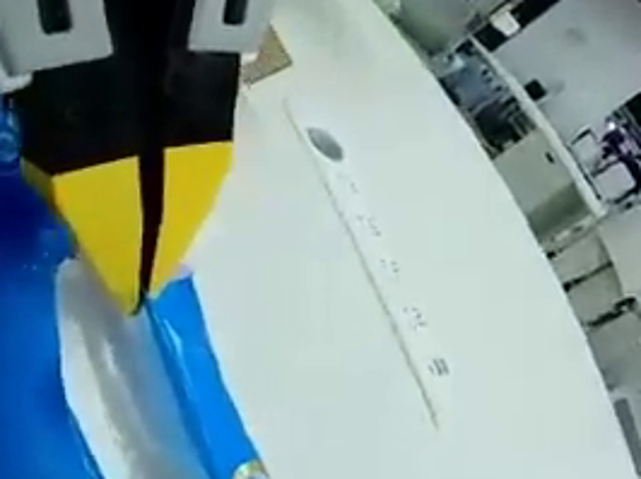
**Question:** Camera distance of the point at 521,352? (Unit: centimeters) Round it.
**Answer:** It's about 52 centimeters away.

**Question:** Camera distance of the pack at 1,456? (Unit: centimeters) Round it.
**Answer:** It's about 9 centimeters away.

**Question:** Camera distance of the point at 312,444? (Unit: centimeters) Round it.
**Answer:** It's about 24 centimeters away.

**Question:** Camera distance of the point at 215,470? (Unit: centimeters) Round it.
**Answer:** It's about 12 centimeters away.

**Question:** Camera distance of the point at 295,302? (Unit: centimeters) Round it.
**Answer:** It's about 30 centimeters away.

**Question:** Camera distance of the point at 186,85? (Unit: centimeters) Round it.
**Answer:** It's about 11 centimeters away.

